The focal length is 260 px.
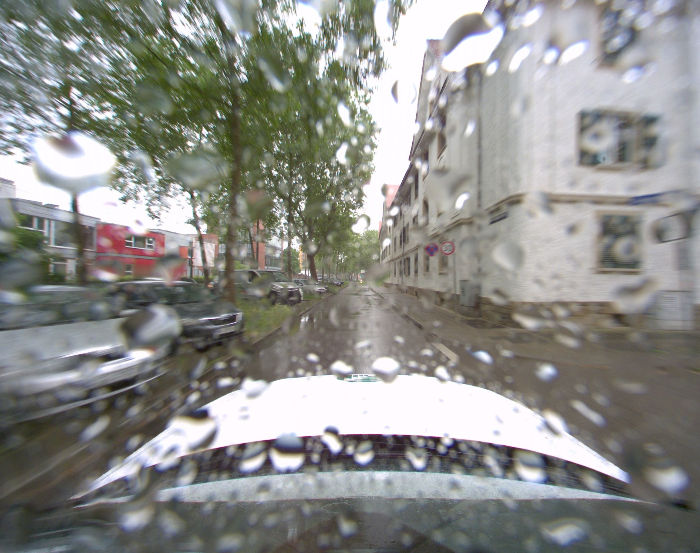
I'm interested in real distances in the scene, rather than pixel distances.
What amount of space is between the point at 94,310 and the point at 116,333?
0.37 meters

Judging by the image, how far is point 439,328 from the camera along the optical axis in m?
7.22

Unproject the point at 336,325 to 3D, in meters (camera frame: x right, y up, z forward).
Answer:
(-0.56, -1.51, 7.90)

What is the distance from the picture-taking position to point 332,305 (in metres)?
13.9

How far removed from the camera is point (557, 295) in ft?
24.7

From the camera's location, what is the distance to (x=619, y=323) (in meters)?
7.65

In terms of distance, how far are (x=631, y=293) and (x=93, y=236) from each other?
43198 millimetres

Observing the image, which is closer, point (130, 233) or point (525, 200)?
point (525, 200)

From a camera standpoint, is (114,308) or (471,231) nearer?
(114,308)

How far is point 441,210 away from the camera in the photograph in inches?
511

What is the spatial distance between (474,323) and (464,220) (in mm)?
4573

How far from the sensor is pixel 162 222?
17.4 m

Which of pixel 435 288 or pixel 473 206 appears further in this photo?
pixel 435 288

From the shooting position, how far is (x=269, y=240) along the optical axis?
1304 inches

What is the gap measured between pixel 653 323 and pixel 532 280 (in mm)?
3625

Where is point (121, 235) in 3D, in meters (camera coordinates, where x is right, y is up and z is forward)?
(-26.52, 4.42, 29.71)

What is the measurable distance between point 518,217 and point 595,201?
91.8 inches

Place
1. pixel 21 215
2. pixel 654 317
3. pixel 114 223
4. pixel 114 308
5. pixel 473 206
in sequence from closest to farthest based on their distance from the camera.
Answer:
pixel 114 308
pixel 654 317
pixel 473 206
pixel 21 215
pixel 114 223

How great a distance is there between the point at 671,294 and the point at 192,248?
47.1m

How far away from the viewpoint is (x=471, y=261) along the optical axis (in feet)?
34.0

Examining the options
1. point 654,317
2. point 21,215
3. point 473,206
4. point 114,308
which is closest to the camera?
point 114,308

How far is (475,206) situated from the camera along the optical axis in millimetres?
10102

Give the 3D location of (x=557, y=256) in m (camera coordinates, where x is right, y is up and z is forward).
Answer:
(5.80, 0.51, 7.52)
